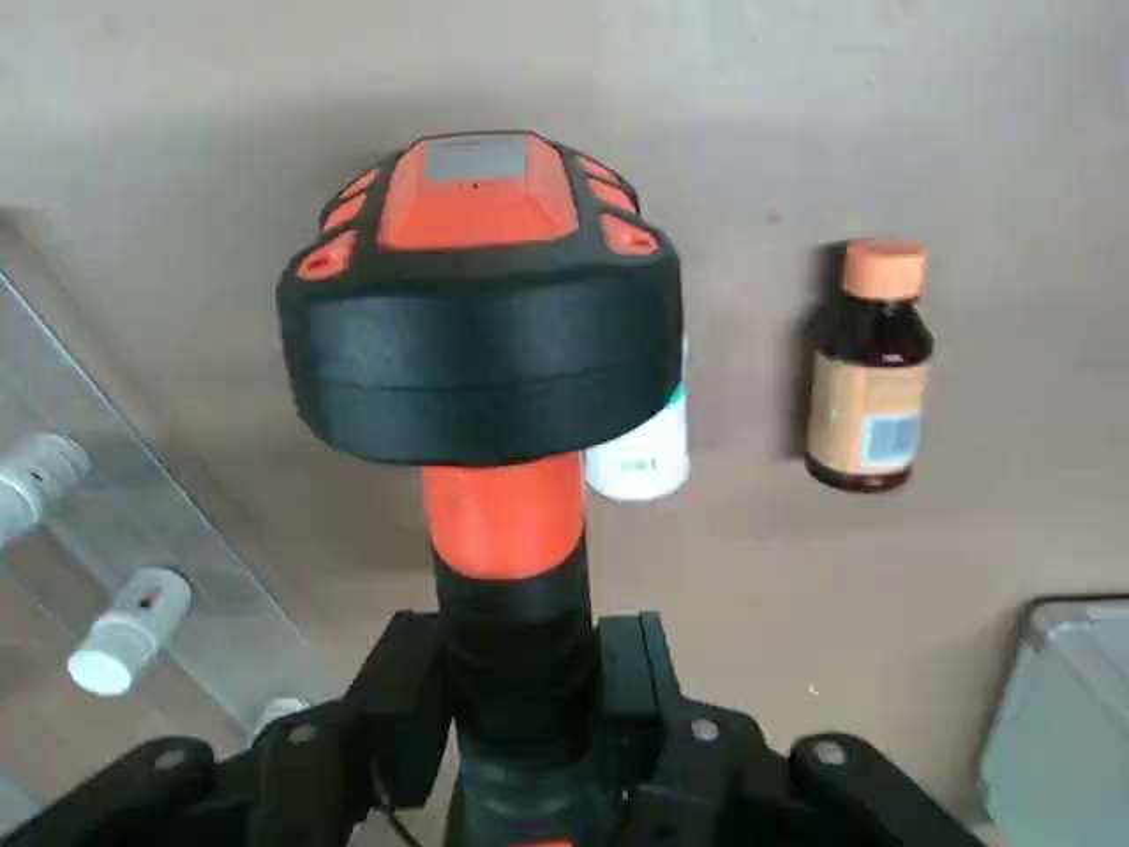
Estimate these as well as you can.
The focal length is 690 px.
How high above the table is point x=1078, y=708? 0.055 meters
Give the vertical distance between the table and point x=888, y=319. 0.032 meters
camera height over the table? 0.281 meters
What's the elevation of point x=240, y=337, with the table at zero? 0.000 meters
